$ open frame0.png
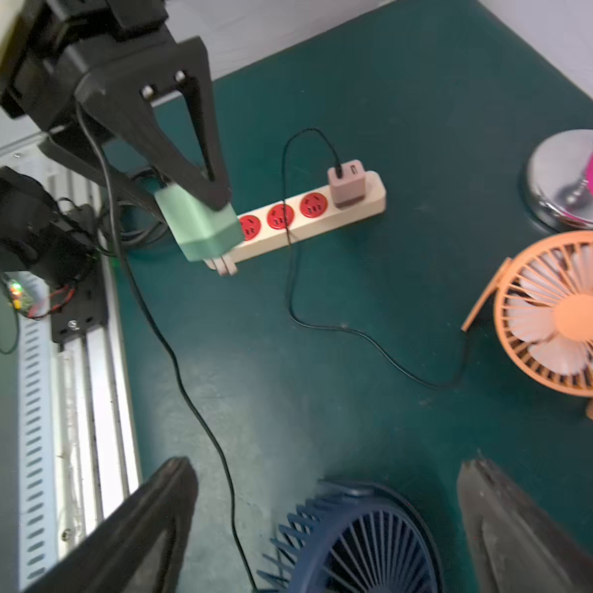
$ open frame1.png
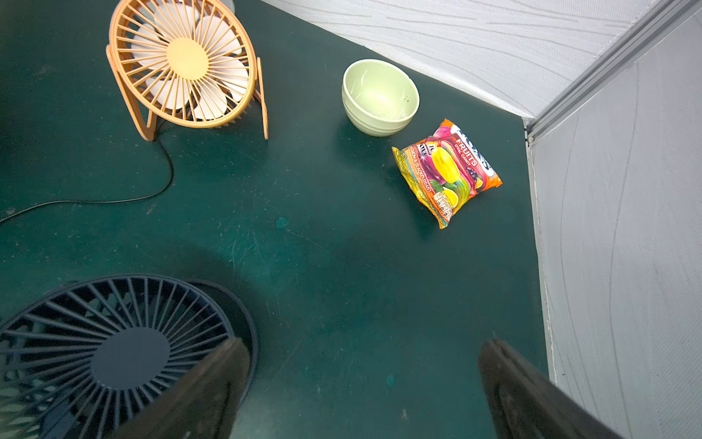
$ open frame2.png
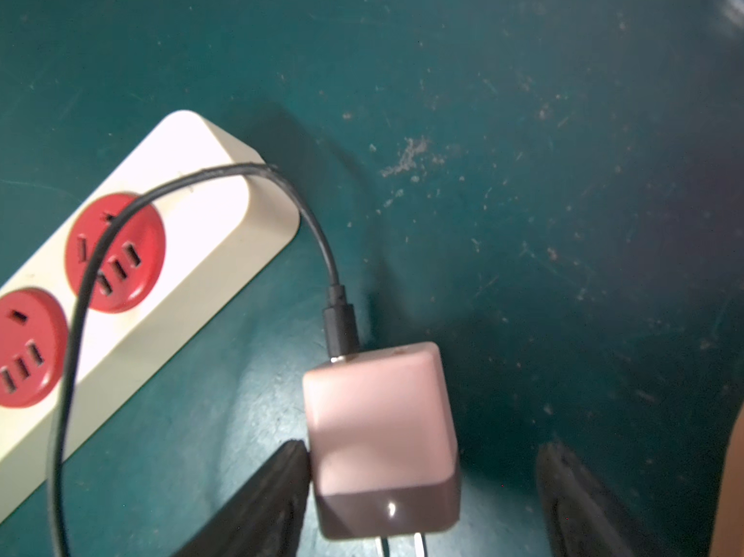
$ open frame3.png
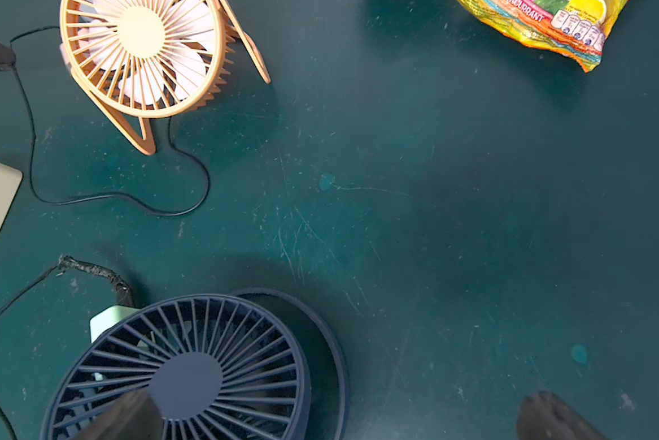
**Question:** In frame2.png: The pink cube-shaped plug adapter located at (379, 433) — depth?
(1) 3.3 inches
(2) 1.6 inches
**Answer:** 1

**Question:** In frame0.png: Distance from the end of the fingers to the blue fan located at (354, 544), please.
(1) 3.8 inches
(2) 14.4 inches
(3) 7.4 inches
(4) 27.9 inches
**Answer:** 3

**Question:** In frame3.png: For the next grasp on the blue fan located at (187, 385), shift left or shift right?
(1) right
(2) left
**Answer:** 2

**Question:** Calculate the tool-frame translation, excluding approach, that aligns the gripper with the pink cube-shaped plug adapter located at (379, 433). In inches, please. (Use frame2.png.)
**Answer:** left: 0.4 inches and up: 0.7 inches

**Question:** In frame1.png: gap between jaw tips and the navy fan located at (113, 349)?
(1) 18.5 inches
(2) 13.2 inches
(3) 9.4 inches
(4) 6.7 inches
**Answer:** 4

